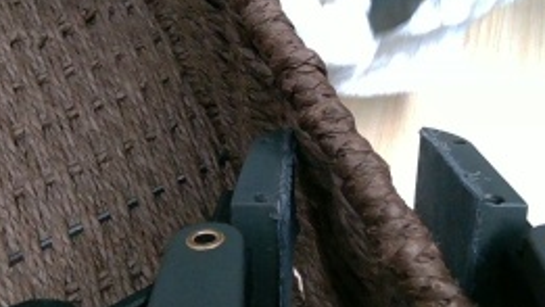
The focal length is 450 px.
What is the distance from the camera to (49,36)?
22.3cm

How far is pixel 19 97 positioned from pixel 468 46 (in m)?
0.23

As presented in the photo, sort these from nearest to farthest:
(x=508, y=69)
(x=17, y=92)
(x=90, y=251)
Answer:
(x=90, y=251) < (x=17, y=92) < (x=508, y=69)

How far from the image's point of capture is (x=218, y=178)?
0.20 metres

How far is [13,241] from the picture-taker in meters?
0.18

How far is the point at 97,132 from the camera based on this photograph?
20.5 cm

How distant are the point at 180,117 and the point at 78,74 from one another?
0.05m

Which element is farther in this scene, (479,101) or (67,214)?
(479,101)

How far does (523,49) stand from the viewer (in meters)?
0.25

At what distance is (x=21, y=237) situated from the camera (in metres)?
0.18

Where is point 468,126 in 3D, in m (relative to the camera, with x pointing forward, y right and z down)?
(0.228, 0.103, -0.014)

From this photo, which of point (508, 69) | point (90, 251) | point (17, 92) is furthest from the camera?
point (508, 69)

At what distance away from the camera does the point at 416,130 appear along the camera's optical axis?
225mm

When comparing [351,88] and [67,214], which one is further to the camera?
[351,88]

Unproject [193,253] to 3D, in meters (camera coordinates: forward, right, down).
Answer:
(0.069, -0.011, 0.015)

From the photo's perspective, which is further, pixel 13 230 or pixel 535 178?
pixel 535 178

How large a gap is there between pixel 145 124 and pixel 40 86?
0.05 m

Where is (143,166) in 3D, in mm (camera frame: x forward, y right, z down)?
(202, -55, 5)

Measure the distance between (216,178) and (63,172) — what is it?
62 mm

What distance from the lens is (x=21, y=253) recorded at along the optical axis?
182mm

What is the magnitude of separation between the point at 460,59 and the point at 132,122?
0.18 metres

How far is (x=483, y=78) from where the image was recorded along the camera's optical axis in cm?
24.3
